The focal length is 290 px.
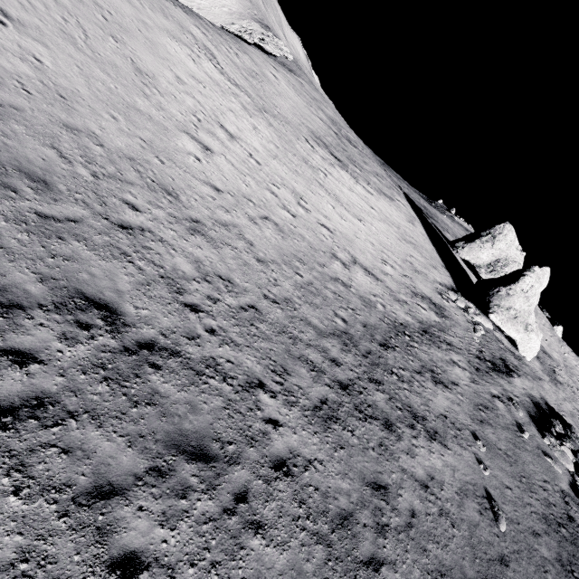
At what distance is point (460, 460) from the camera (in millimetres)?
11883

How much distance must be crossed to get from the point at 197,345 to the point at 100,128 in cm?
895

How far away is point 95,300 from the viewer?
7.07m

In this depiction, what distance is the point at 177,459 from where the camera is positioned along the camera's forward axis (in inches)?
240

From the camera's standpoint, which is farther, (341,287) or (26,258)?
(341,287)

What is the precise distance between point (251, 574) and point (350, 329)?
367 inches

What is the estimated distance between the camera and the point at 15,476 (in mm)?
4523

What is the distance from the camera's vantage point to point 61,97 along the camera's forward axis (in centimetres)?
1011

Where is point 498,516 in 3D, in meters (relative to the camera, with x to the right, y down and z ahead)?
(7.79, 8.47, 10.82)

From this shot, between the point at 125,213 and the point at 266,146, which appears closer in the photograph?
the point at 125,213

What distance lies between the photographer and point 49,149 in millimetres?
8617

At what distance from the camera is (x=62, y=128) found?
940 centimetres

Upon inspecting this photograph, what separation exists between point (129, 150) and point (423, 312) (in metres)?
18.2

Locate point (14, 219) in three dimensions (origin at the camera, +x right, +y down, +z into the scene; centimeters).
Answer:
(-655, -167, 691)

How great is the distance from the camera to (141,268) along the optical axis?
28.1 feet

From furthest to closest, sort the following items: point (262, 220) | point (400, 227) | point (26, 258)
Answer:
point (400, 227), point (262, 220), point (26, 258)

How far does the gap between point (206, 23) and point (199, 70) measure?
9.52 metres

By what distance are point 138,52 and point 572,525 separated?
99.1 ft

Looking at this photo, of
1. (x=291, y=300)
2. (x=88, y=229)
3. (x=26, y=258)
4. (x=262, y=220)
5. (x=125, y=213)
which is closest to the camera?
(x=26, y=258)

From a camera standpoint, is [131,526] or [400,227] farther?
[400,227]

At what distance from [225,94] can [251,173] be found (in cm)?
703

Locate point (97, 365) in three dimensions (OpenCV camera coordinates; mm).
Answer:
(-4163, 1636, 6270)

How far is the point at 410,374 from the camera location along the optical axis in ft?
45.7
